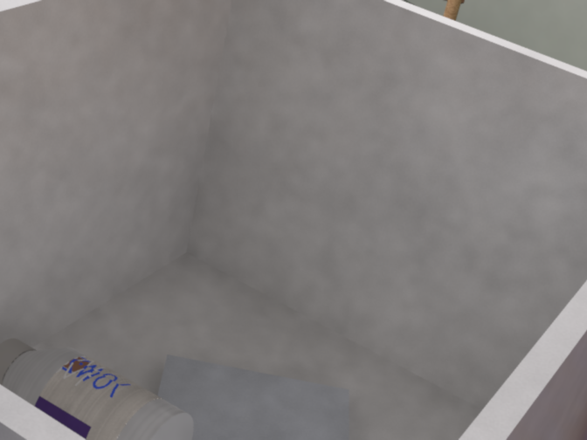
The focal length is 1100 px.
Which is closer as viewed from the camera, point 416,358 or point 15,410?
point 15,410

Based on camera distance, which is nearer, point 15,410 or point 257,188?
point 15,410

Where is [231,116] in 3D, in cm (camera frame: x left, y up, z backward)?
(3.9, 6.5, -69.4)

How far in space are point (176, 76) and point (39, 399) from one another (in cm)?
21.4

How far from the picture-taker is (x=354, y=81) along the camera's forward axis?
63.9cm

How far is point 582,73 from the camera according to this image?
0.573 meters

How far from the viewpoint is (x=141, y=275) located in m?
0.712

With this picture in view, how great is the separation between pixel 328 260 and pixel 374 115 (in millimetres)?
104

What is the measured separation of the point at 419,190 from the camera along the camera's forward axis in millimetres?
642

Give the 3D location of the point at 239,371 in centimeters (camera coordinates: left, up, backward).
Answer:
(3.1, -8.8, -64.1)

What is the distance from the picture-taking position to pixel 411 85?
24.45 inches

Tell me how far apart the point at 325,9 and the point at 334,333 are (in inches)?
8.19

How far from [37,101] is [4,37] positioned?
0.049 m

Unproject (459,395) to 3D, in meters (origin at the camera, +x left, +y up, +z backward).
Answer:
(-0.101, -0.108, -0.678)

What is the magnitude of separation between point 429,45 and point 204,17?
0.439 feet

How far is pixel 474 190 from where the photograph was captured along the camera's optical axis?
2.045ft

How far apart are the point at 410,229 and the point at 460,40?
0.119 m

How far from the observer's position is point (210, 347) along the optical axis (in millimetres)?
670

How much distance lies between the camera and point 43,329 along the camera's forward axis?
637 mm

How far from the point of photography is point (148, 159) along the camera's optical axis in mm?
658
